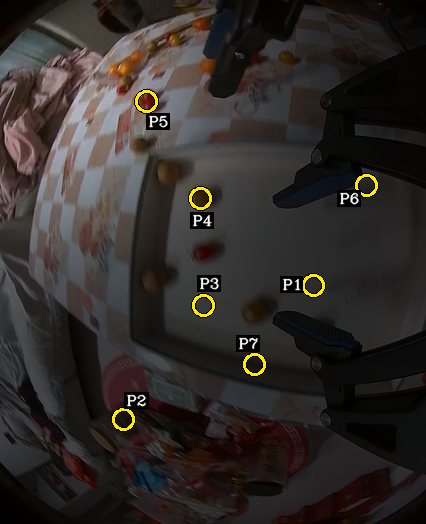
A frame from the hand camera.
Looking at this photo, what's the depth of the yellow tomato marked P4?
about 18.1 centimeters

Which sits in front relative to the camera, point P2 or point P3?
point P3

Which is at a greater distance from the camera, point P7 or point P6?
point P7

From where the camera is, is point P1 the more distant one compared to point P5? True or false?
false

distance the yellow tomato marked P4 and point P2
about 68.6 centimeters

